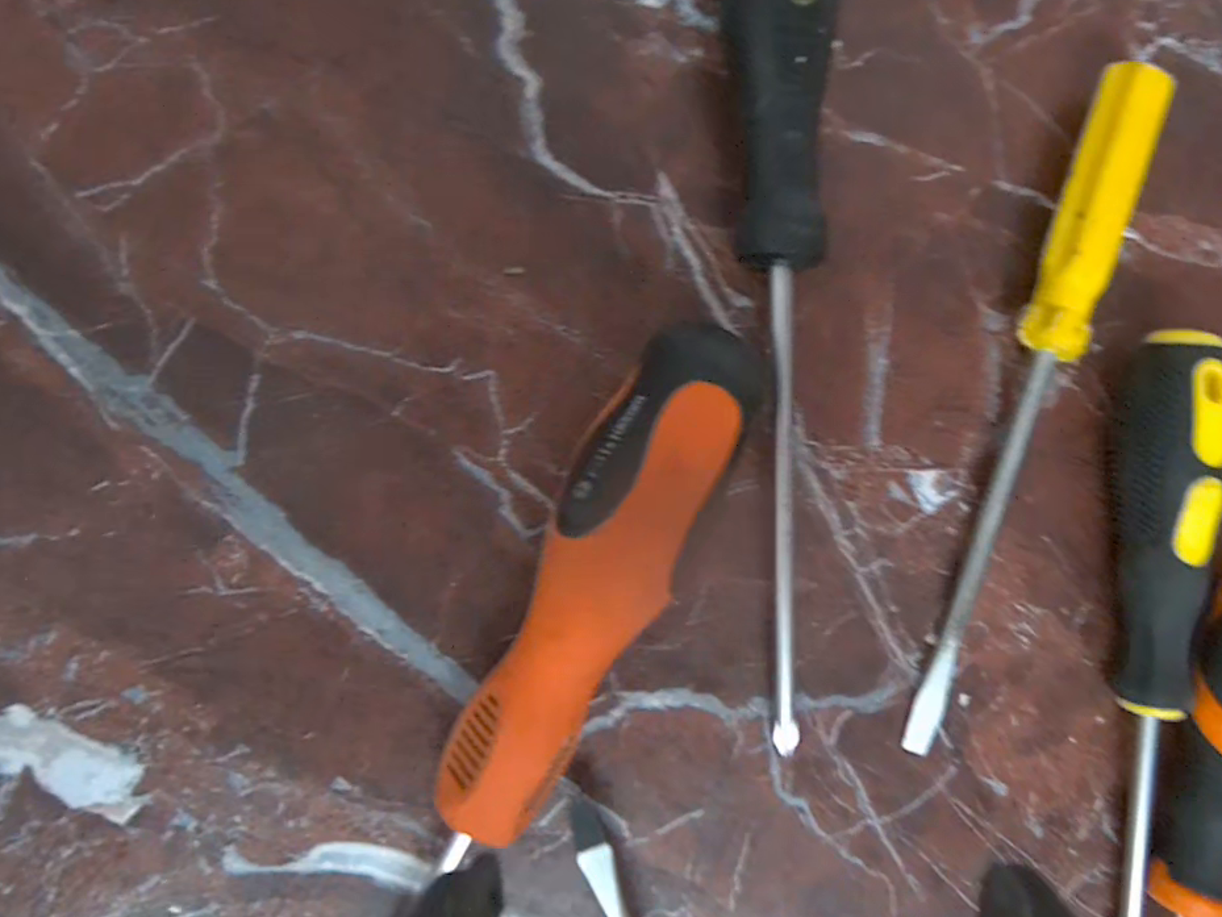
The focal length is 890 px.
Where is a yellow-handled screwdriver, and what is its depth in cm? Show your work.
Pixel: (1112, 157)
Edges: (914, 752), (1144, 63)
Size in pixels = √((1144 − 914)² + (752 − 63)²) = 726 px
True size ≈ 16.0 cm
Distance = focal length × true size / size in pixels = 890 × 16.0 / 726 = 19.6 cm
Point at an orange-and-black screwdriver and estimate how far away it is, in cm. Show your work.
Pixel: (682, 413)
Edges: (536, 577), (643, 629)
Size in pixels = √((643 − 536)² + (629 − 577)²) = 119 px
True size ≈ 2.2 cm
Distance = focal length × true size / size in pixels = 890 × 2.2 / 119 = 16.5 cm
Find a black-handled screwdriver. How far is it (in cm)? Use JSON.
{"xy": [1181, 408], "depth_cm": 20.1}
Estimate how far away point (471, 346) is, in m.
0.187
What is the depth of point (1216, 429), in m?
0.200
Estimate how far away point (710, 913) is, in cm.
19.1
